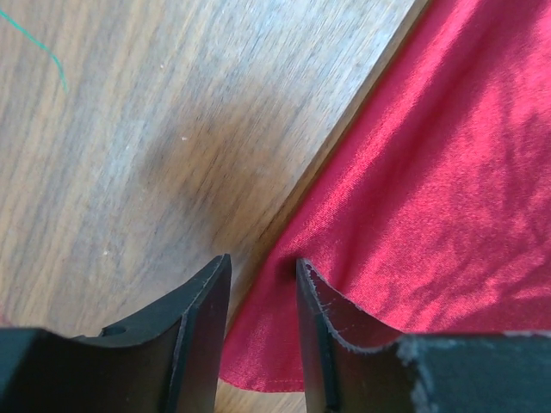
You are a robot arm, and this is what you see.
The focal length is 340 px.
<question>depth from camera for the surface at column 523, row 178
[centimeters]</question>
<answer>16 centimeters</answer>
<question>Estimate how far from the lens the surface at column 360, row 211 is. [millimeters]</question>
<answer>159 millimeters</answer>
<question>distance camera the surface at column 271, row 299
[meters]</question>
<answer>0.17 meters</answer>
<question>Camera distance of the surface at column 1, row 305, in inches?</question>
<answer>6 inches</answer>
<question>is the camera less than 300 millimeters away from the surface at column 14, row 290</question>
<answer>Yep</answer>
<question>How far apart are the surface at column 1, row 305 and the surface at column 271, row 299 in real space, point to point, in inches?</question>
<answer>5 inches</answer>
